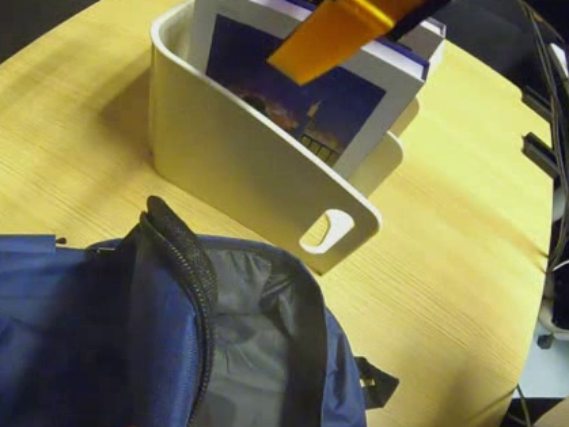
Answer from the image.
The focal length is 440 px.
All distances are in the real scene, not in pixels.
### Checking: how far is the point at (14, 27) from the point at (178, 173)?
12.1 inches

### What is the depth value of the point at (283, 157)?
12.9 inches

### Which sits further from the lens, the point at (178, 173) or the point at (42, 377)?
the point at (178, 173)

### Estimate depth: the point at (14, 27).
16.5 inches

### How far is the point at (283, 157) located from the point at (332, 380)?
7.7 inches

